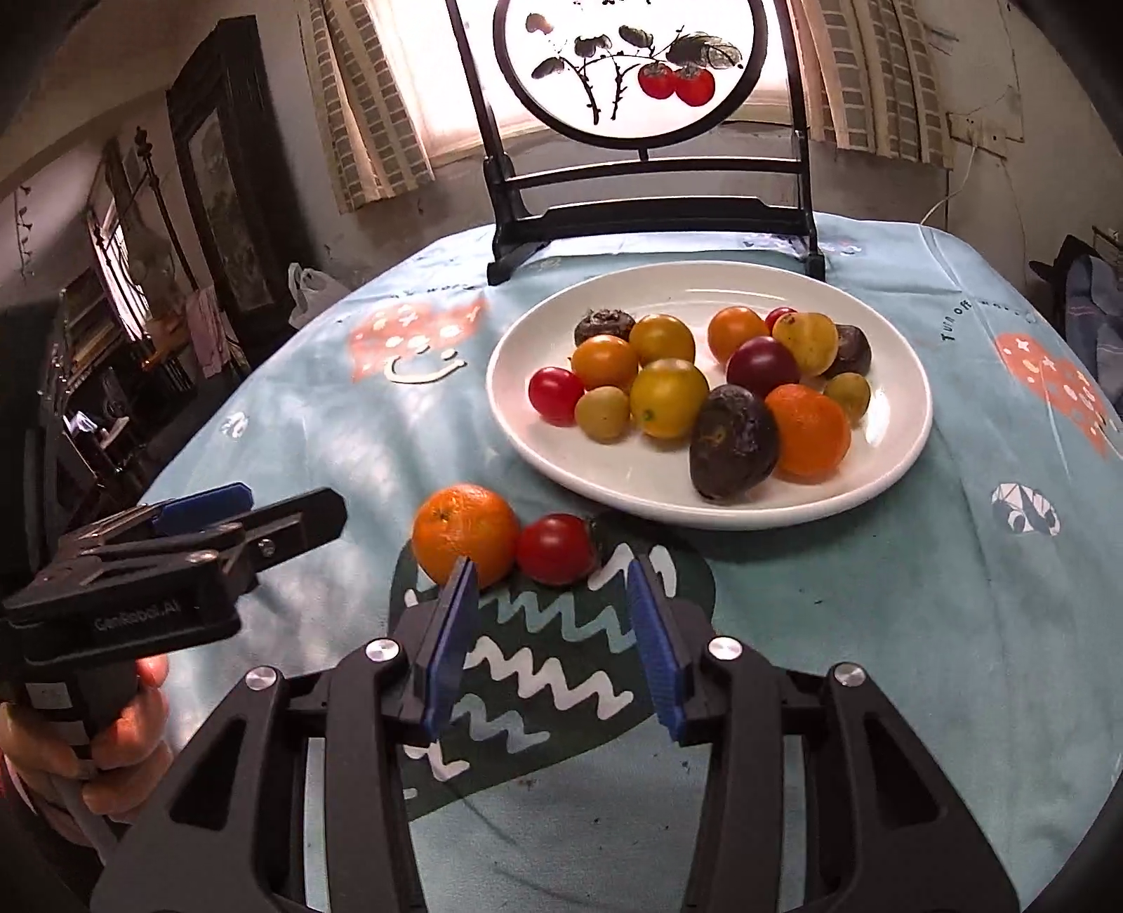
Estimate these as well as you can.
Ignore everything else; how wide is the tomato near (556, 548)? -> 0.032 metres.
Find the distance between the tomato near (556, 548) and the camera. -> 0.161 metres.
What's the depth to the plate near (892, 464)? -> 0.136 metres.
